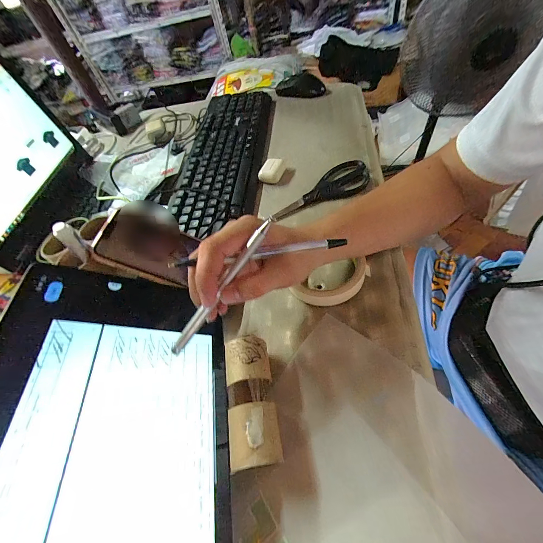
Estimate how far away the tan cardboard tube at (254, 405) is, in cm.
23.6
